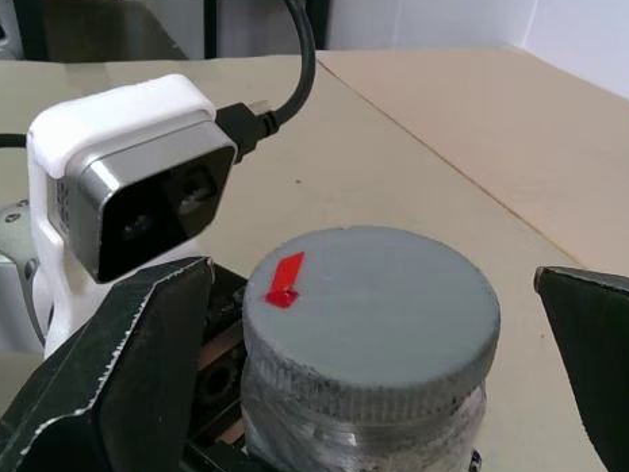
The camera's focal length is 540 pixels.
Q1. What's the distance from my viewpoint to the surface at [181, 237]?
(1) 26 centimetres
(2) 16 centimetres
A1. 2

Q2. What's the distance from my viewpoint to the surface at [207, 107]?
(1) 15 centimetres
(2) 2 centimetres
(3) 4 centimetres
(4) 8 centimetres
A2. 1

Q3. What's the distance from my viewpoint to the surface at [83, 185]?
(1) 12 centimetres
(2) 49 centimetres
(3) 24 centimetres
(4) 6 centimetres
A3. 1

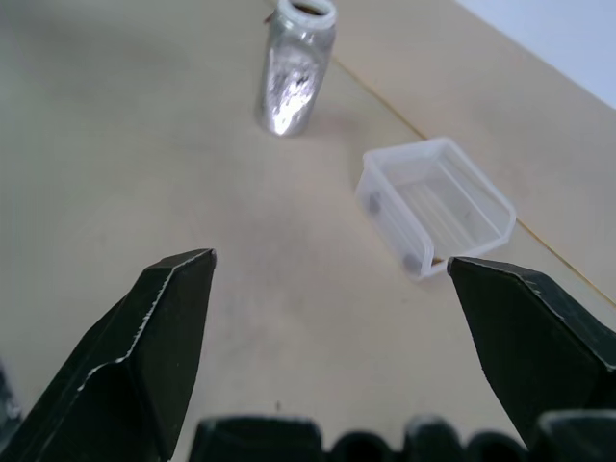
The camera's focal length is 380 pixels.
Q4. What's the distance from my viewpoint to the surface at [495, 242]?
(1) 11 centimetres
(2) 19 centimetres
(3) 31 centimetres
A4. 3

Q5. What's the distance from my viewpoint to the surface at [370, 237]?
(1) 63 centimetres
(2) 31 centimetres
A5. 2

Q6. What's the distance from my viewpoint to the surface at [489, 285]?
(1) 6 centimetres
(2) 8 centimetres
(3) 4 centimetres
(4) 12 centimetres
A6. 2

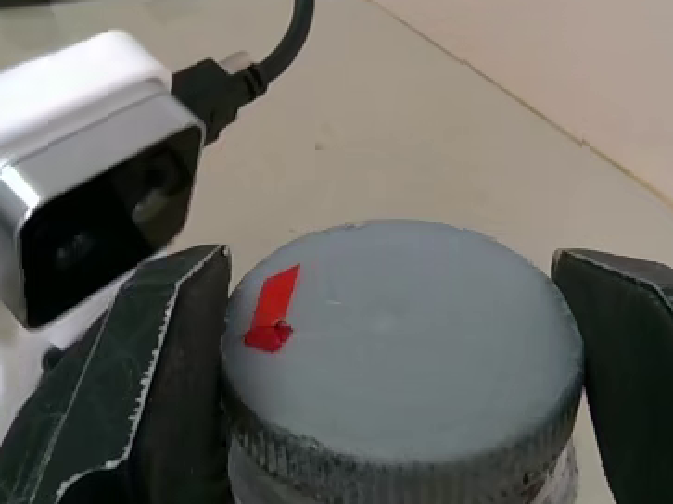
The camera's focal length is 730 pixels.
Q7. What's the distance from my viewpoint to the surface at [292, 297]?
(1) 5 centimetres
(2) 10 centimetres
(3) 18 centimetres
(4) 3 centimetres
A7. 2

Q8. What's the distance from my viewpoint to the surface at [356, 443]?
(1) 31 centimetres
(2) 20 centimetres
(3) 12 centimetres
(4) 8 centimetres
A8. 4

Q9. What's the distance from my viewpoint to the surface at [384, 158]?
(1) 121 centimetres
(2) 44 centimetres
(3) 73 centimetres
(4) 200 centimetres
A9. 2

